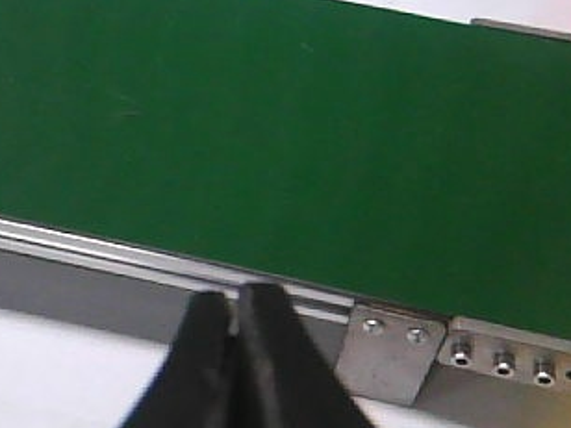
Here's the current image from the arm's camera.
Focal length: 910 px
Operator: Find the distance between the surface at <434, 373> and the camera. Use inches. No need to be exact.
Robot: 15 in.
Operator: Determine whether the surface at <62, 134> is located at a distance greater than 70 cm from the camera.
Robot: No.
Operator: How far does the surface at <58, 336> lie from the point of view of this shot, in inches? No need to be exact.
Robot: 15 in.
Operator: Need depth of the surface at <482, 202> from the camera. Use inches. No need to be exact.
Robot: 14 in.
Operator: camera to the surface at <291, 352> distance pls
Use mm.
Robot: 96 mm.
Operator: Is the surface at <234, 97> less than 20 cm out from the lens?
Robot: No.
